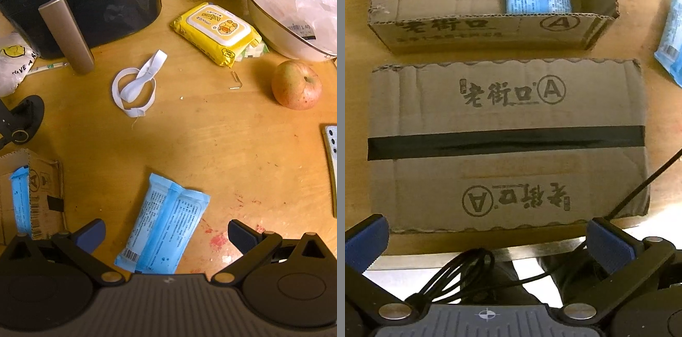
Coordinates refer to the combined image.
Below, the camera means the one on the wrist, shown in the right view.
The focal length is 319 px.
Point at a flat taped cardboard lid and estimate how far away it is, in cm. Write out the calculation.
Pixel: (506, 145)
Edges: (503, 61), (510, 228)
Size in pixels = sqrt((510 - 503)^2 + (228 - 61)^2) = 167 px
Real size ≈ 12.8 cm
Distance from the camera = focal length * real size / size in pixels = 319 * 12.8 / 167 = 24.5 cm
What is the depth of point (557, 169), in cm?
23.9
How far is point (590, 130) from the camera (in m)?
0.239
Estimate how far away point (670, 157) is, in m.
0.329
